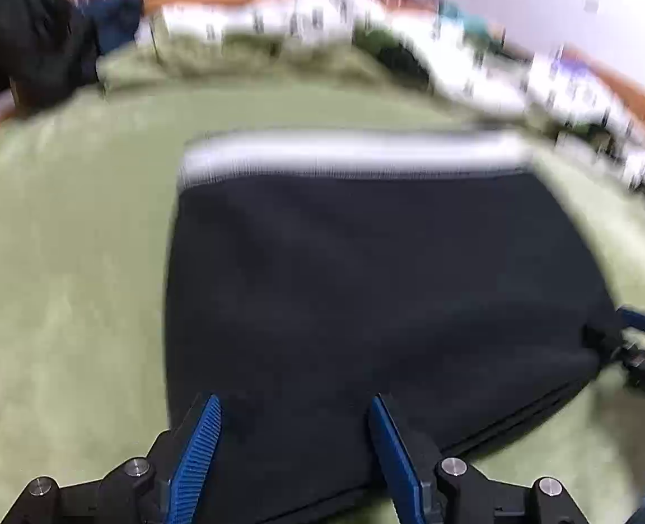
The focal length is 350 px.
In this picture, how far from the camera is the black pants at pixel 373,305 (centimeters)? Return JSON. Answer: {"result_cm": 16.4}
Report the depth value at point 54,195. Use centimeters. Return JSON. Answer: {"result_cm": 28.6}
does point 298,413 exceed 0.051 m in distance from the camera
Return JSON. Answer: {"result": true}
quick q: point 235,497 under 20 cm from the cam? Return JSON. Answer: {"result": true}
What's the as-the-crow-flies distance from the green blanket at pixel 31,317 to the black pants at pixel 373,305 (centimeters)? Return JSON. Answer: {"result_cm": 21.7}
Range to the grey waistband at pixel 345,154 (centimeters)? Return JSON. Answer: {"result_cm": 27.1}
